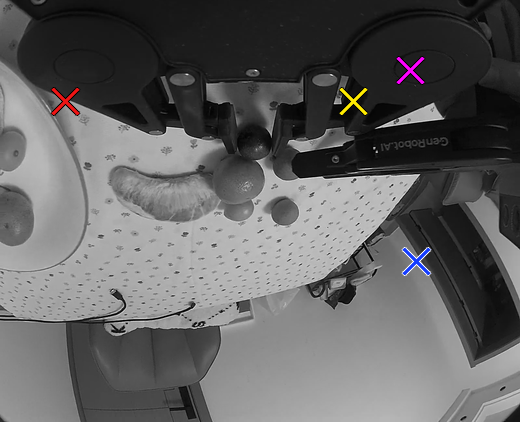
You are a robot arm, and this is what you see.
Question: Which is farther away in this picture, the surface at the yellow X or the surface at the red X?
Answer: surface at the red X

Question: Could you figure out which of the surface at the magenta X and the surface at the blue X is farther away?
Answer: surface at the blue X

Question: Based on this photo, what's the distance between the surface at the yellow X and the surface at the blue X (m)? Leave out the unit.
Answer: 2.880

